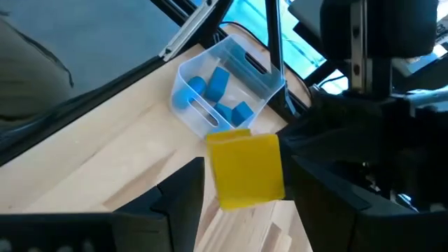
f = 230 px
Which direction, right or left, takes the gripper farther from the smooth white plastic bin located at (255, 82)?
Left

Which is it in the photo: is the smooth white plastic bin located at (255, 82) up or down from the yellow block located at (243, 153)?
Up

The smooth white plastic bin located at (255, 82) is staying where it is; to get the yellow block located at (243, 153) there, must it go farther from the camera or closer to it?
Farther

